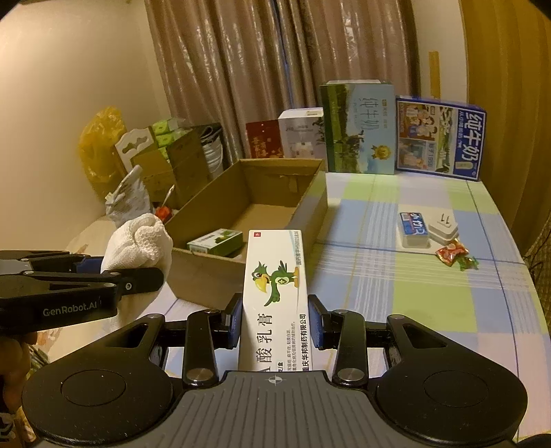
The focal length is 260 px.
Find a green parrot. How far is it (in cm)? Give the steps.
Location: (280, 277)
Edges: (257, 286), (298, 269)
Span in pixels = √((298 − 257)² + (286 − 269)²) = 44 px
True span ≈ 2.5 cm
Depth = focal length × true span ÷ span in pixels = 260 × 2.5 ÷ 44 = 14.8 cm
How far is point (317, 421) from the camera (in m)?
0.04
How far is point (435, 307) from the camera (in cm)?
34.4
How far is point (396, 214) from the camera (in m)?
0.55
